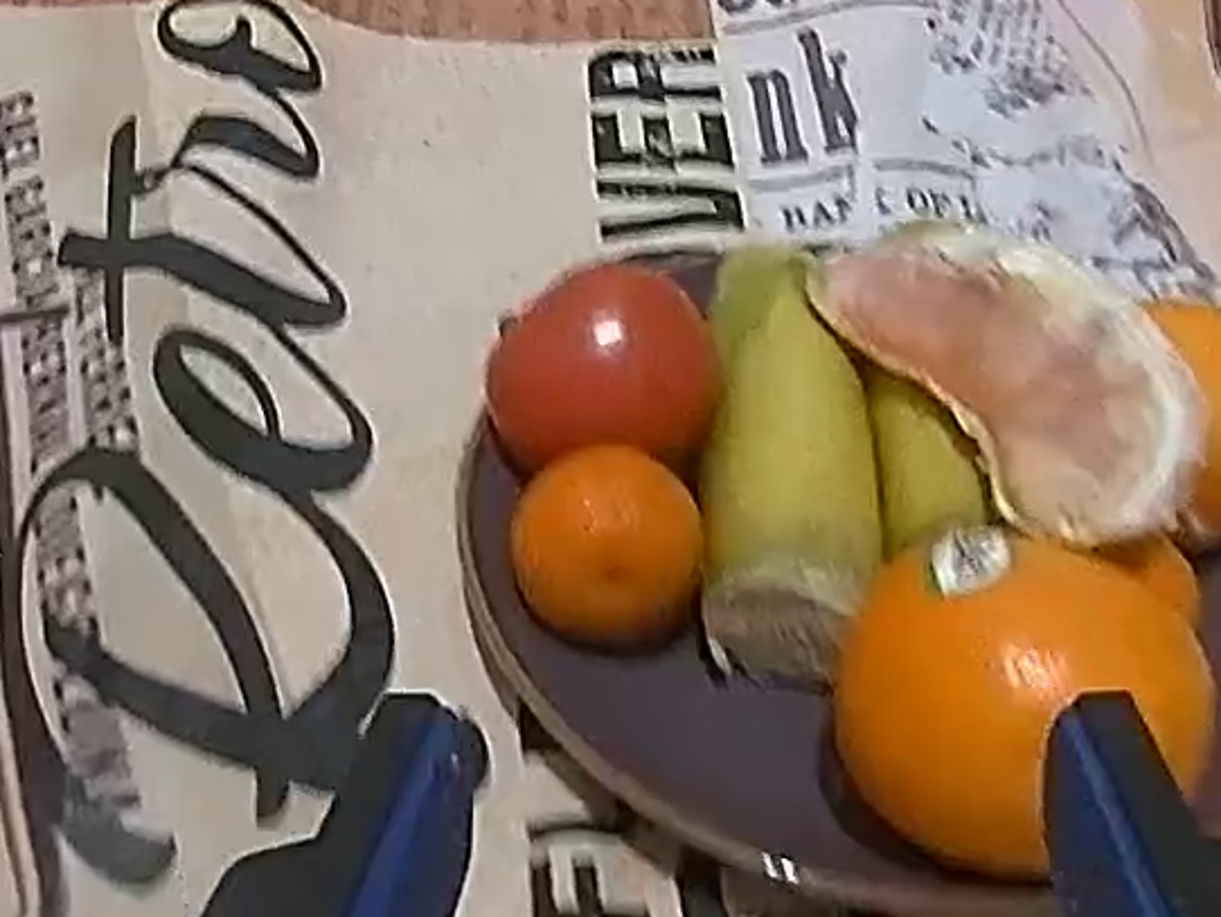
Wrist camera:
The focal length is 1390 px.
Prompt: In this photo, with respect to the peeled citrus segment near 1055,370, does the smaller orange near 604,521 appear left or right?
Response: left

Prompt: From the camera's view, to reach the peeled citrus segment, which way must the plate near 731,767 travel horizontally?
Response: right

Prompt: Measured from the camera's view, what's the offset of the peeled citrus segment near 1055,370 from the tomato near 604,359 in left/right, up/down and forward/back?
Response: 8.9 cm right, 0.2 cm down, 0.3 cm back

Prompt: Is the peeled citrus segment narrow enough for gripper fingers that max out at 7 cm? Reply YES or NO.
Response: YES

